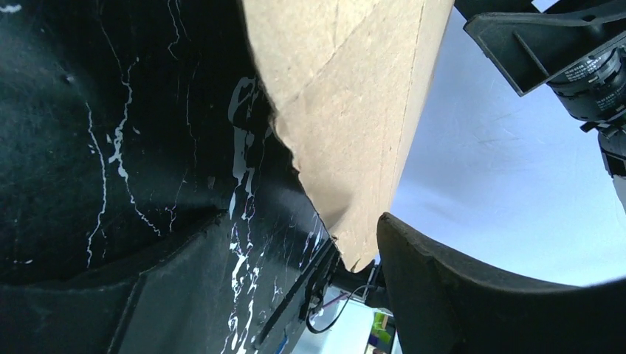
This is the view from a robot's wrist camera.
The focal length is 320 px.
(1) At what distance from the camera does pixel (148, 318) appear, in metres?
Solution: 0.073 metres
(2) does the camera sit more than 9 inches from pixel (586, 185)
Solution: Yes
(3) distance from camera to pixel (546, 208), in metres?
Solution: 0.608 metres
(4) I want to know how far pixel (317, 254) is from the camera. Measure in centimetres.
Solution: 40.1 centimetres
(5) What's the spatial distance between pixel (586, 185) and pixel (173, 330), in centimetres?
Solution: 72.6 centimetres
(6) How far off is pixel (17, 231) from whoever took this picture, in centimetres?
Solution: 7.0 centimetres
